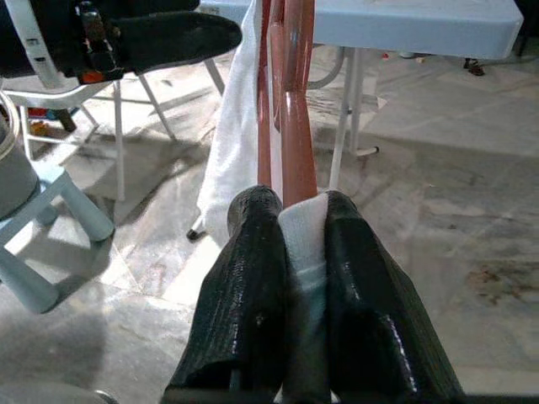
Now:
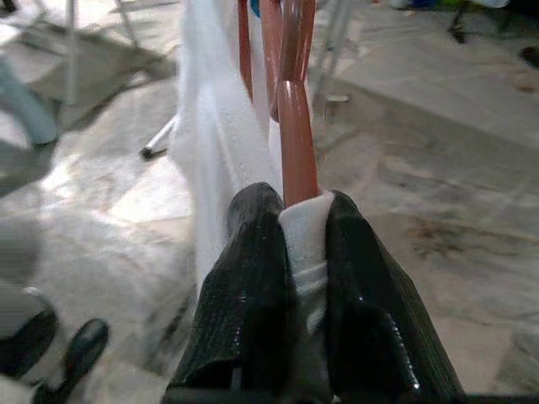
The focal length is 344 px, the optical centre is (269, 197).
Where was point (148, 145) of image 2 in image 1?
[193, 227]
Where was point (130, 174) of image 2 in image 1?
[179, 258]
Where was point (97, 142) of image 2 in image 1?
[147, 231]
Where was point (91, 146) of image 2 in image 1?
[143, 236]
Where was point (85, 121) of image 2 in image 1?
[135, 214]
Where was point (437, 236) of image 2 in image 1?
[504, 278]
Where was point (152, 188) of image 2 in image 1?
[200, 268]
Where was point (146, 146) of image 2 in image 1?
[191, 228]
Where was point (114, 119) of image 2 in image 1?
[161, 207]
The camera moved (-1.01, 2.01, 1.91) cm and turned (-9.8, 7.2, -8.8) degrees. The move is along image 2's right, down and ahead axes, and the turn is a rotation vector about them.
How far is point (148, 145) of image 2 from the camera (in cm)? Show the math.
Match in image 1: (193, 227)
Lens distortion: small
Without the rotation = (193, 227) rotated by (9.8, -7.2, 8.8) degrees = (147, 152)
Shift in y = 152 - 145 = 7 px, too small to triangulate
Depth by eye ≈ 103.8 cm
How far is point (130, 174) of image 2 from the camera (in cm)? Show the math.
Match in image 1: (179, 258)
Lens distortion: small
Without the rotation = (179, 258) rotated by (9.8, -7.2, 8.8) degrees = (128, 182)
Shift in y = 182 - 174 = 8 px, too small to triangulate
Depth by eye ≈ 101.2 cm
